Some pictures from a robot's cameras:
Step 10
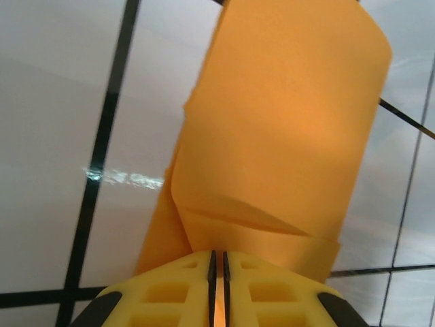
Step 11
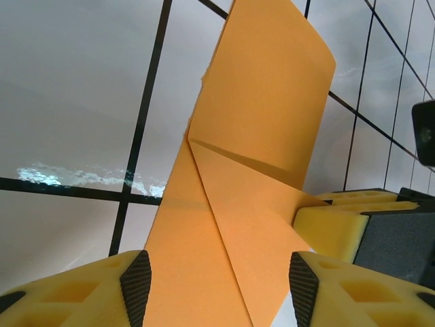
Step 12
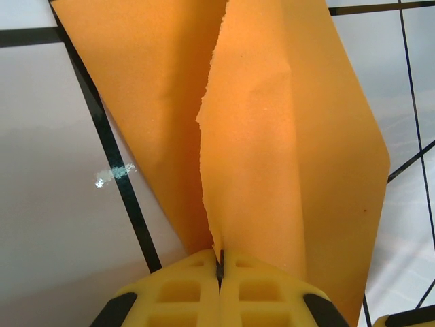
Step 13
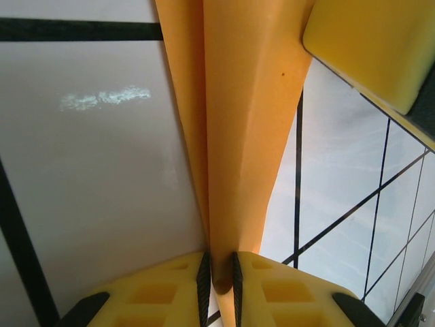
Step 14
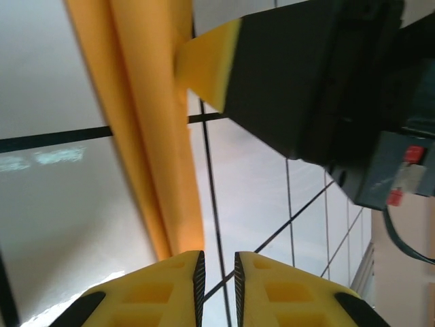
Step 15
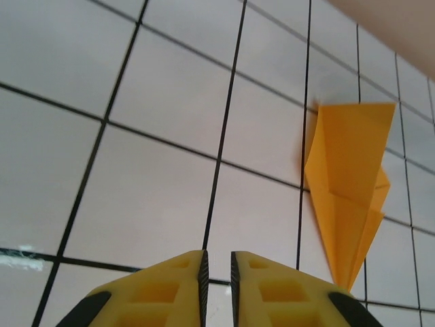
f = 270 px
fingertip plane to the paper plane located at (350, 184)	0.18m
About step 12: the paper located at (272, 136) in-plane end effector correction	right: 0.02m, then up: 0.04m
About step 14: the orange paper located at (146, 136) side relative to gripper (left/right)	left
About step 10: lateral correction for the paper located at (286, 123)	right
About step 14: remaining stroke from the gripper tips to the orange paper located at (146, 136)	0.04m
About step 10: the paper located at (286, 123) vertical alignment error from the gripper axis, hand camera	up: 0.04m
